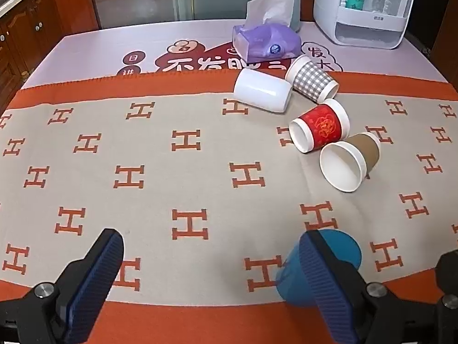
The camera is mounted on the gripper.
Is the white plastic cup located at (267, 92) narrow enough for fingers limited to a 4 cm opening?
no
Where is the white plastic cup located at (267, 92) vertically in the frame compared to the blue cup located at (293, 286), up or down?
up
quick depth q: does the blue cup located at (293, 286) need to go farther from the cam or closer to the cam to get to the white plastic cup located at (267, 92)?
farther
